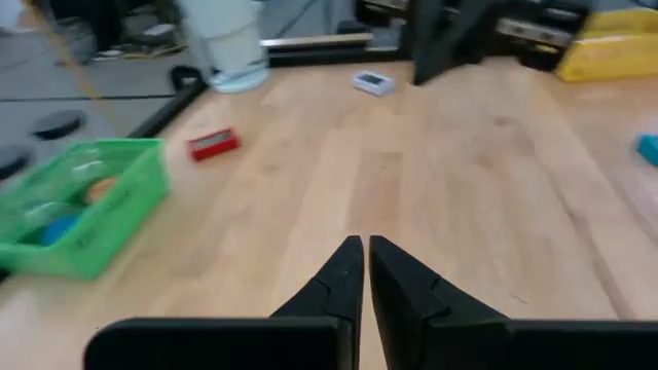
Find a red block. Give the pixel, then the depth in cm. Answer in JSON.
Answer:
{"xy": [214, 144], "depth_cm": 41.3}

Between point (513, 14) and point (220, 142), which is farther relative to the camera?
point (220, 142)

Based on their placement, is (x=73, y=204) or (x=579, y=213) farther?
(x=73, y=204)

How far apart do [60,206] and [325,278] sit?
0.35 m

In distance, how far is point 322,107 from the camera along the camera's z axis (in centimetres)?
48.3

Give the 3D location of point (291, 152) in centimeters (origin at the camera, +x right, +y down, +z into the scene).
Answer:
(-4.8, -4.3, 40.2)

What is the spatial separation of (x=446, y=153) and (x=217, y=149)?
27.4 centimetres

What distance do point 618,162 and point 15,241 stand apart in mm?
566

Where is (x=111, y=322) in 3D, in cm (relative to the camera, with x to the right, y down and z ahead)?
(-16.8, 10.2, 25.2)

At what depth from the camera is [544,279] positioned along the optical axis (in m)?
0.24

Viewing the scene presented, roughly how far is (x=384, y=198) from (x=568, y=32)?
0.19 meters

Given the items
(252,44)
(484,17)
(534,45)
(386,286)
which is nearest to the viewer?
(386,286)

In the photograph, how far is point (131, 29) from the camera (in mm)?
3570

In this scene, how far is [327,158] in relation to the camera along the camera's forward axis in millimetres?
384

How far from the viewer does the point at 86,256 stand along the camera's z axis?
27.6 centimetres

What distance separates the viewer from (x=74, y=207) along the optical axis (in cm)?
33.7

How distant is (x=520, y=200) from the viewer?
0.978ft

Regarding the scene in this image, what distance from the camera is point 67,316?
260 millimetres
